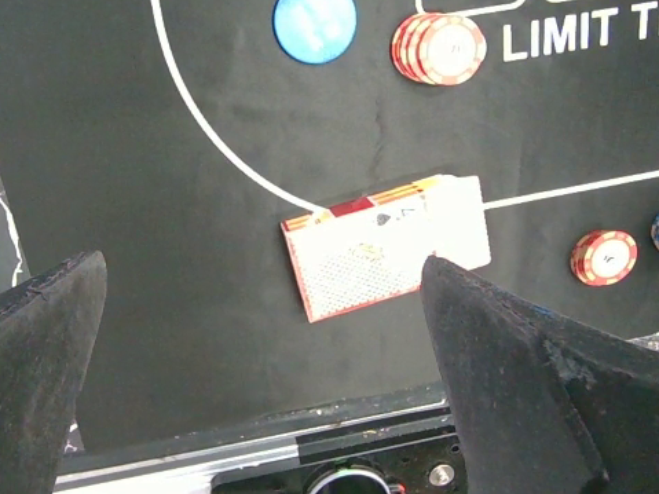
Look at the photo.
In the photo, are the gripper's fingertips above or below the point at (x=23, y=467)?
above
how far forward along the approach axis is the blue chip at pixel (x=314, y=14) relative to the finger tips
20.0cm
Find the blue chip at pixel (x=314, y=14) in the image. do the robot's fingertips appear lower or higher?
lower
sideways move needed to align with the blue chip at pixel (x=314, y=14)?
right by 2.7cm
